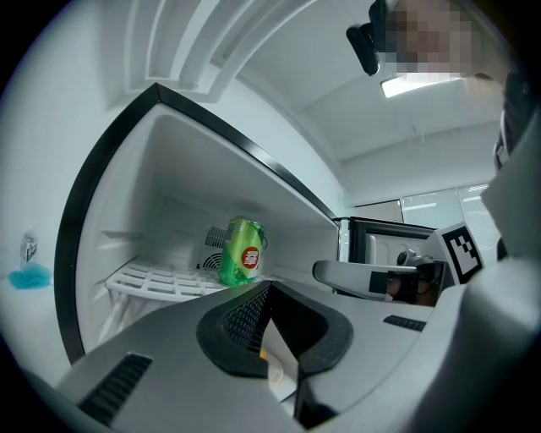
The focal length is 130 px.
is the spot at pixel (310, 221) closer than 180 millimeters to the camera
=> no
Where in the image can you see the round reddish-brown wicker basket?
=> not in the image
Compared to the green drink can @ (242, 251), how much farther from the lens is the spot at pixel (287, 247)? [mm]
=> 192
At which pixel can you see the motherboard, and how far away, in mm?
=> no motherboard in this image
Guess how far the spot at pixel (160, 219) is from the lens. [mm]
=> 216
